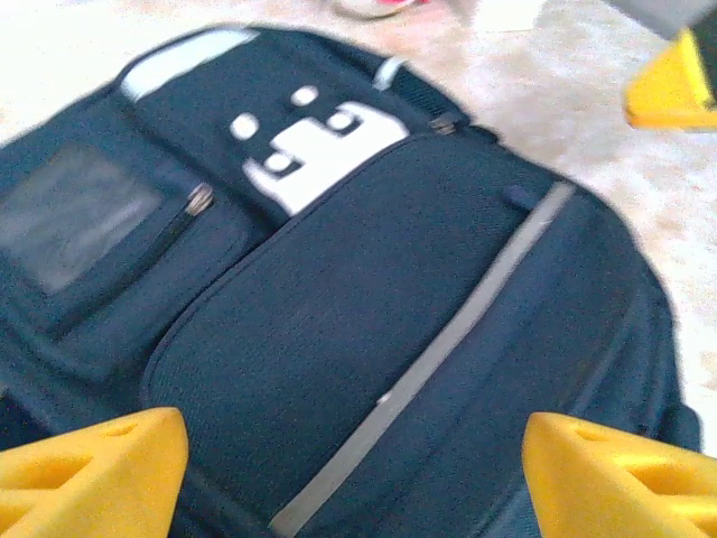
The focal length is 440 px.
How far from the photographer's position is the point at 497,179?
0.843 ft

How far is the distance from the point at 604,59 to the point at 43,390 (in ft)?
2.016

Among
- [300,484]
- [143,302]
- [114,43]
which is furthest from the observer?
[114,43]

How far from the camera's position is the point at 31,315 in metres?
0.211

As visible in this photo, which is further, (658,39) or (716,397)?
(658,39)

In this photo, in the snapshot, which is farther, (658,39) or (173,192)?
(658,39)

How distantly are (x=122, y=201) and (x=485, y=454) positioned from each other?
23.1cm

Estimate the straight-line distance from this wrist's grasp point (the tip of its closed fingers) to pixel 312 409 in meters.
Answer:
0.088

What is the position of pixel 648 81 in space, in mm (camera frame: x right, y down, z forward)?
(139, -90, 204)

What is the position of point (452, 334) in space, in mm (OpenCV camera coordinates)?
(44, 27, 193)

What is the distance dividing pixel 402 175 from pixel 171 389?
166 millimetres

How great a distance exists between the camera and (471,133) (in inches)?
12.69

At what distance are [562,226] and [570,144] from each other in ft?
0.794

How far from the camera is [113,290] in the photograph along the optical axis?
0.222m

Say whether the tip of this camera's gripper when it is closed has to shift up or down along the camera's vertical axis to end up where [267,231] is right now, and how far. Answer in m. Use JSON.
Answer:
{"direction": "up", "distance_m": 0.057}

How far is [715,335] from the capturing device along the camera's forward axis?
12.56 inches

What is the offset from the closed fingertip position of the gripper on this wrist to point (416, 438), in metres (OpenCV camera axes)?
(0.024, 0.029, 0.073)

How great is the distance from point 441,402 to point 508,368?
0.035 meters

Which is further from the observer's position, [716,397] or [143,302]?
[716,397]

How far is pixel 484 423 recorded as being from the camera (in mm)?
172

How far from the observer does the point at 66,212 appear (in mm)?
251

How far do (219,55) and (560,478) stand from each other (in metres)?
0.343

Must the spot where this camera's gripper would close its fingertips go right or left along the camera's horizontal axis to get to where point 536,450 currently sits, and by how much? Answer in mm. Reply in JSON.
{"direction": "right", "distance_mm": 37}

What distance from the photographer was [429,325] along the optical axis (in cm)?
19.9

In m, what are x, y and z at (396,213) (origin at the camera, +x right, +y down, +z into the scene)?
(0.024, -0.032, 0.239)

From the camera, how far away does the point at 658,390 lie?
208 mm

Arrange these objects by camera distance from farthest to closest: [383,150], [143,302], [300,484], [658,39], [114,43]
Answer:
1. [658,39]
2. [114,43]
3. [383,150]
4. [143,302]
5. [300,484]
